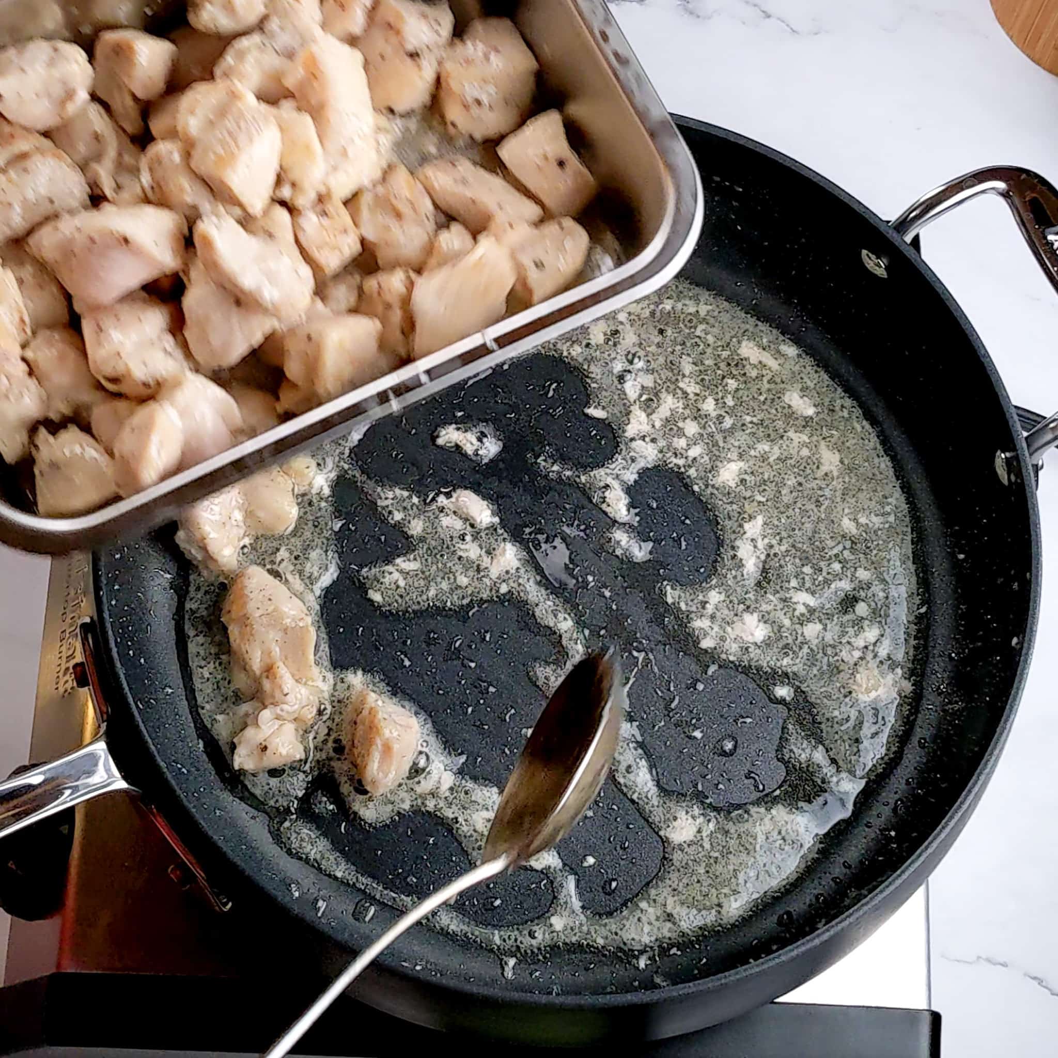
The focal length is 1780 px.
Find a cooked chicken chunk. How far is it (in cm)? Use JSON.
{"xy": [338, 111], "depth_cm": 50.3}
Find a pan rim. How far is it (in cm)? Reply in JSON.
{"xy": [879, 895], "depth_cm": 51.6}
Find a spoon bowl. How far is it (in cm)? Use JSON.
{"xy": [560, 762], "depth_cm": 50.0}
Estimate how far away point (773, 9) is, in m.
0.743
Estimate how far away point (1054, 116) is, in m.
0.734
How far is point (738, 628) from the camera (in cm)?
59.2
